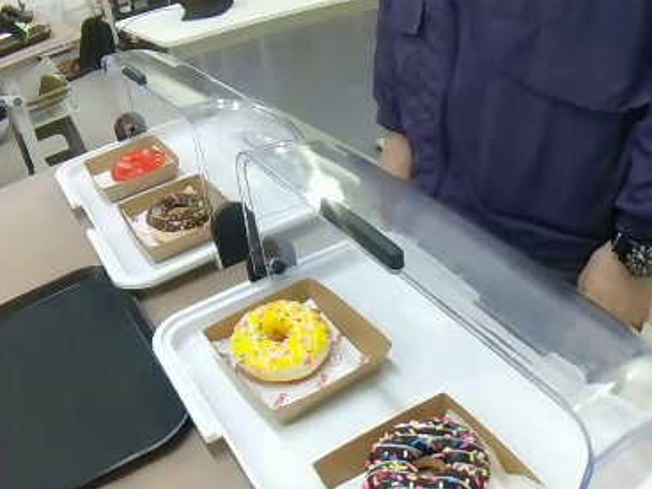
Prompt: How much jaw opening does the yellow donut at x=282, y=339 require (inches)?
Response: Just about 4 in.

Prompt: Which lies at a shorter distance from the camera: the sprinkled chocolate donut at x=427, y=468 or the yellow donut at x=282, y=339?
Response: the sprinkled chocolate donut

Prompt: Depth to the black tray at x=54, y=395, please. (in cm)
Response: It's about 63 cm away.

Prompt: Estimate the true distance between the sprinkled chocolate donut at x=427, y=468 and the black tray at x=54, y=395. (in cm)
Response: That's roughly 39 cm.

